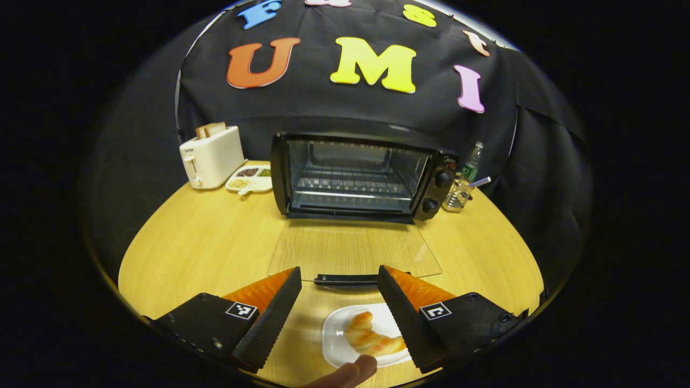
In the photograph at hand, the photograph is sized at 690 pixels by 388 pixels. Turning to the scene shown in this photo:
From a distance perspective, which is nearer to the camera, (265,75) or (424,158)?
(424,158)

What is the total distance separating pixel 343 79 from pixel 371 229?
0.58m

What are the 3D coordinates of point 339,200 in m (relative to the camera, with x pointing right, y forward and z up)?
(-0.007, 0.331, -0.006)

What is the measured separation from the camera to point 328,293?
202 millimetres

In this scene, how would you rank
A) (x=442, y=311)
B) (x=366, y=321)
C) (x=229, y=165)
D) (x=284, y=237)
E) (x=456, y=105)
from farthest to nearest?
(x=456, y=105), (x=229, y=165), (x=284, y=237), (x=366, y=321), (x=442, y=311)

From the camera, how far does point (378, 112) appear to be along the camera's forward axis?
0.56 metres

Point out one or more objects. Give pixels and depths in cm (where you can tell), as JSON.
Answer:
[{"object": "divided snack dish", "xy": [250, 179], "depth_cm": 41.4}, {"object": "plastic bottle", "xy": [473, 159], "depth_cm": 42.2}, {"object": "white plate", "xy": [337, 339]}, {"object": "glass jar", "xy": [458, 194]}, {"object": "croissant", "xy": [372, 337]}, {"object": "black electric oven", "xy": [361, 175]}]

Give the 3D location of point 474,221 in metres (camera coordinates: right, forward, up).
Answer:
(0.355, 0.363, -0.073)

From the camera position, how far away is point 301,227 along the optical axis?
12.41 inches

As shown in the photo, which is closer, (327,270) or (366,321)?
(366,321)

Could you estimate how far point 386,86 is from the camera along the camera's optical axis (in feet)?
1.66

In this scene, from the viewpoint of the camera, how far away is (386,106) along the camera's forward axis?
0.55 metres

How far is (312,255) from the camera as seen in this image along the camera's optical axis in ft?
0.86

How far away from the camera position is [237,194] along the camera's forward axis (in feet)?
1.24

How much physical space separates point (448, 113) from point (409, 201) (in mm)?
555

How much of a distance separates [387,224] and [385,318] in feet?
0.70

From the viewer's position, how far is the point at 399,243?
0.30m

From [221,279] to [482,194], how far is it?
2.585ft
